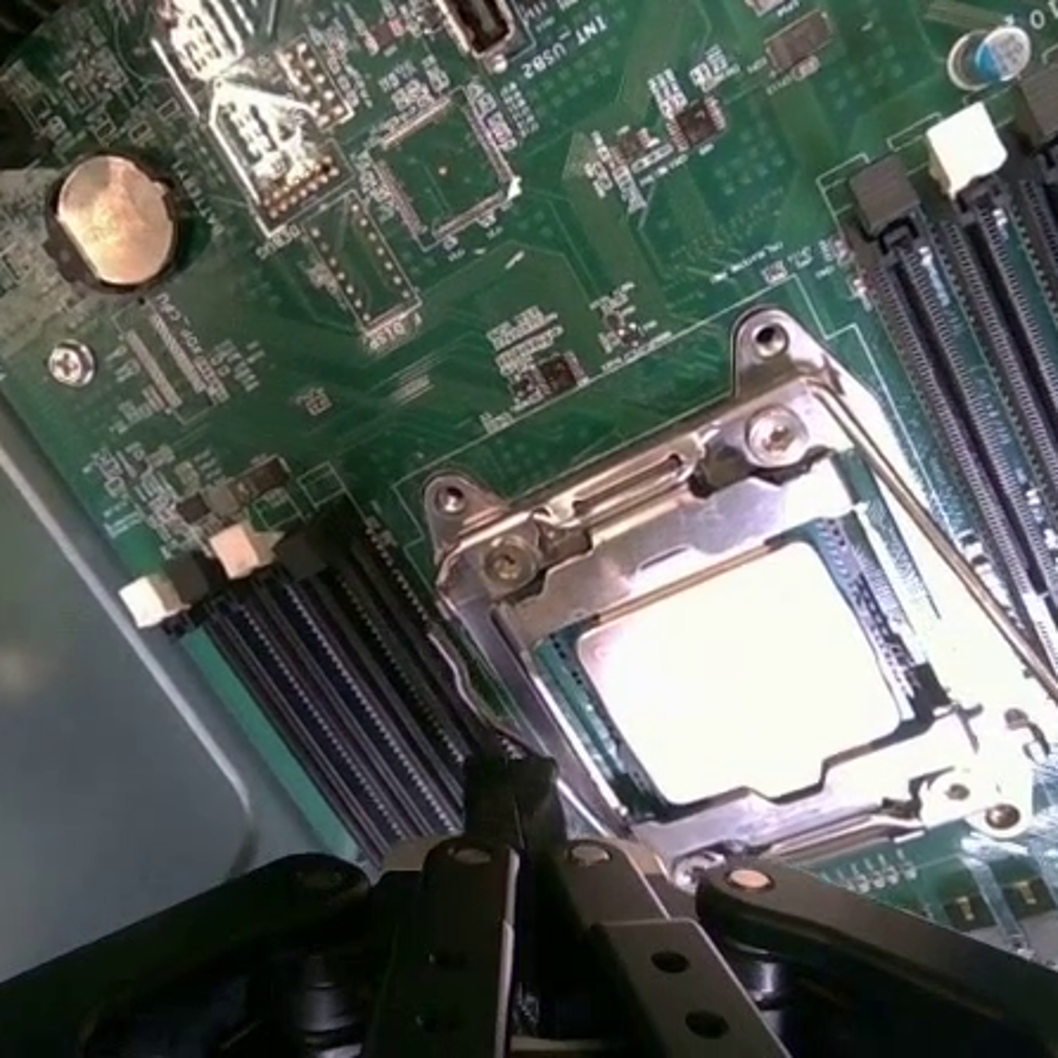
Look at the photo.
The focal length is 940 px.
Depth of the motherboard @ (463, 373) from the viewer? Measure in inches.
5.9 in
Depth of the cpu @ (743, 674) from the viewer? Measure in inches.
6.0 in
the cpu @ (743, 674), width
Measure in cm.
4.2 cm
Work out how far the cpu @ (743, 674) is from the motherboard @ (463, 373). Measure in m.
0.067 m
